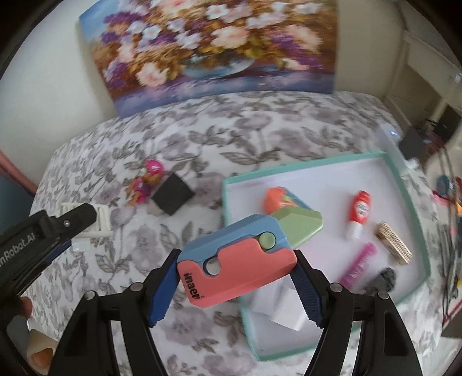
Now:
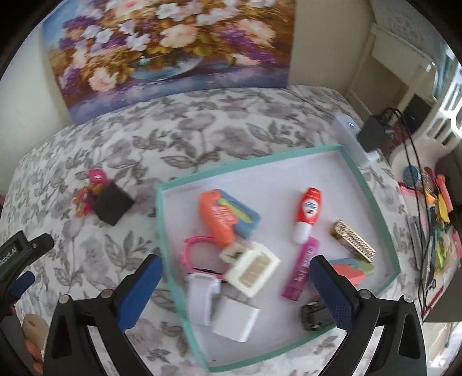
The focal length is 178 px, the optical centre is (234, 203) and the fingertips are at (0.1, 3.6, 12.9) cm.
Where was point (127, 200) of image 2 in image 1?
[188, 191]
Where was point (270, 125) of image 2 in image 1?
[322, 129]
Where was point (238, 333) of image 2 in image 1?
[296, 321]
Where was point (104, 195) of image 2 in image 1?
[165, 184]
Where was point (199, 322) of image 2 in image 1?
[262, 310]
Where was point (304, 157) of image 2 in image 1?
[355, 162]
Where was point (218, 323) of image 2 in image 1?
[279, 312]
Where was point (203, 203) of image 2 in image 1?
[270, 198]
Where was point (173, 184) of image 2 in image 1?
[239, 178]
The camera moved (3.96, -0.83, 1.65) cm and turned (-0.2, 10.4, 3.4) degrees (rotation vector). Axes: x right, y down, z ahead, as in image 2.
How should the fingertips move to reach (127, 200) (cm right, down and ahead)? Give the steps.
Same point in image 1: (188, 191)
Lens distortion: too large to triangulate
Estimated depth ~ 21.6 cm
Right of the camera ~ -14.9 cm
Down from the camera ~ -0.5 cm
Offset = (right, down, depth) - fingertips = (-14.9, -0.5, 21.6) - (0.1, 3.6, 12.9) = (-15.0, -4.1, 8.7) cm
Between the fingers? no
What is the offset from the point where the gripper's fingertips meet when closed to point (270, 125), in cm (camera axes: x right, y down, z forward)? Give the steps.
Same point in image 1: (322, 129)
Lens distortion: too large to triangulate
Estimated depth ~ 29.8 cm
Right of the camera ~ 6.6 cm
Down from the camera ~ -14.4 cm
Offset = (right, down, depth) - fingertips = (6.6, -14.4, 29.8) - (0.1, 3.6, 12.9) = (6.5, -18.0, 16.9) cm
Between the fingers? no
